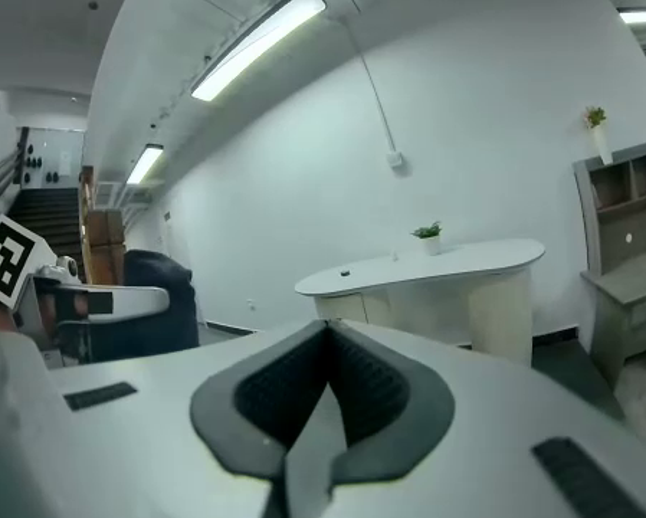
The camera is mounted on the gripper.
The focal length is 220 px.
Question: How much more distant than pixel [251, 82] is pixel [140, 238] (centimetres)?
Answer: 223

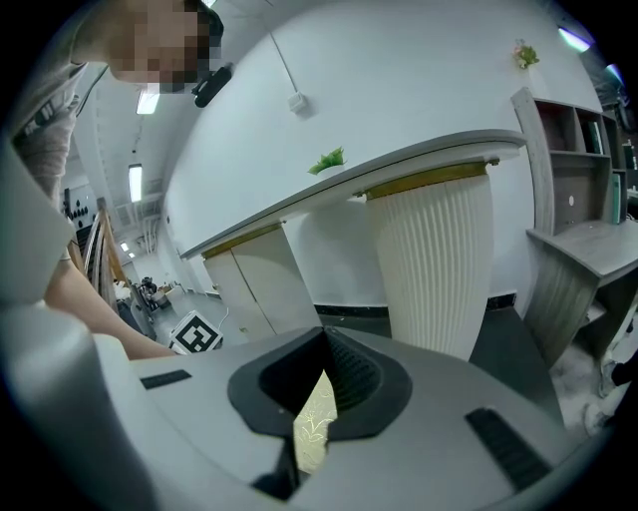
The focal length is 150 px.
Question: How much more distant than pixel [400, 211] is pixel [268, 142] (centimetres)?
Answer: 51

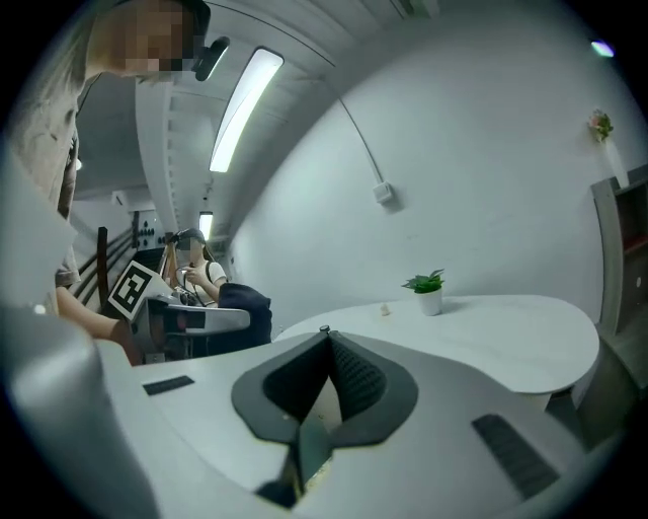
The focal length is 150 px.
Question: How much more distant than pixel [423, 163] is pixel [382, 132] (centimetres)?
Answer: 9

